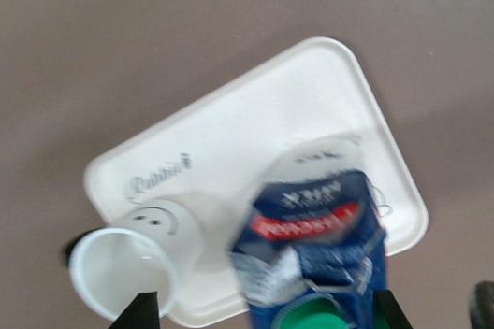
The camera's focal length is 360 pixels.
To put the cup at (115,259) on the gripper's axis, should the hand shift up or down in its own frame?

It's down.

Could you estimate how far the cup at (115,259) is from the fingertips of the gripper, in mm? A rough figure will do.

It measures 191mm.

